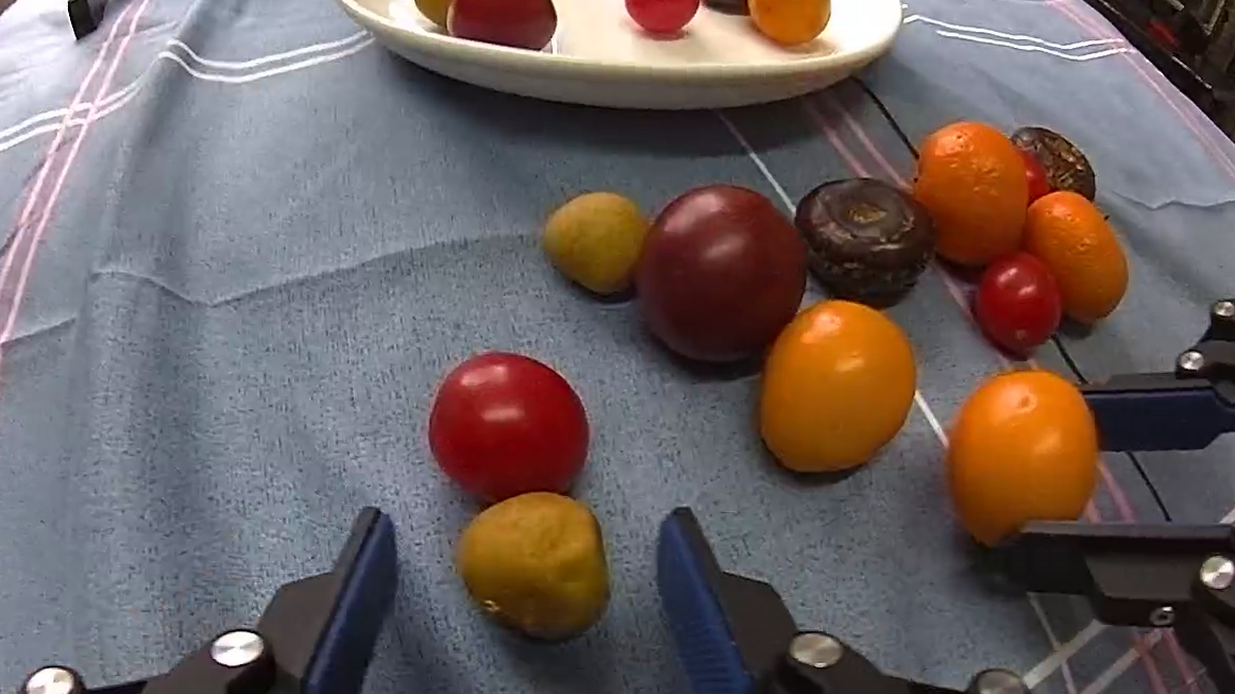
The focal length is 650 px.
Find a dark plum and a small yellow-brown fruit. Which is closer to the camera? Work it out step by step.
Dark plum: at (720, 272), depth ≈ 13.2 cm
Small yellow-brown fruit: at (530, 566), depth ≈ 10.5 cm
Depths: 10.5 < 13.2
Answer: small yellow-brown fruit
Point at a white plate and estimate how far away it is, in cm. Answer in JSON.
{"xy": [852, 56], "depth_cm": 18.3}
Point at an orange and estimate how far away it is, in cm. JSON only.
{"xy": [1019, 457], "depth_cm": 9.9}
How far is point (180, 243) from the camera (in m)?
0.179
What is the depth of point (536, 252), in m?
0.178
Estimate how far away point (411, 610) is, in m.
0.122
